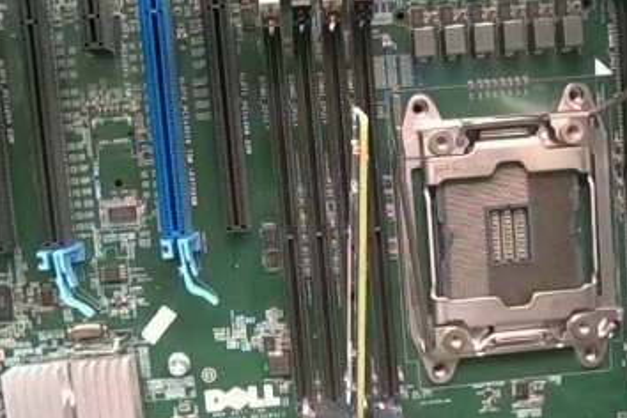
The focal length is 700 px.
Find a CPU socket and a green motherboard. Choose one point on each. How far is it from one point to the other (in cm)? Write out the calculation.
CPU socket: pixel (509, 195), depth ~ 24.8 cm
Green motherboard: pixel (229, 392), depth ~ 25.2 cm
Offset across the image ~ 12.3 cm
Depth offset = 25.2 - 24.8 = 0.4 cm
Straight-line distance = sqrt(offset across the image**2 + depth offset**2) = sqrt(12.3**2 + 0.4**2) = 12.3 cm
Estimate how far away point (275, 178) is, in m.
0.246
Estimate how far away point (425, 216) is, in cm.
24.9
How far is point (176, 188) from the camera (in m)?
0.238
